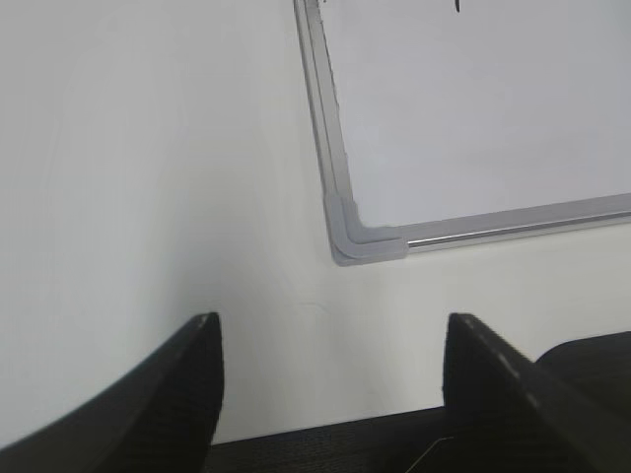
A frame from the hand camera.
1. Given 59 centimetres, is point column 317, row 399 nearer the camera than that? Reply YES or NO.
YES
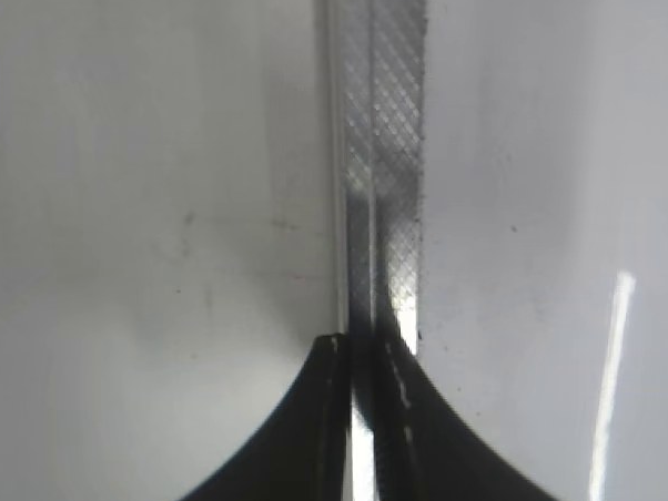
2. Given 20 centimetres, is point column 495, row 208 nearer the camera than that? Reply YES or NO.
YES
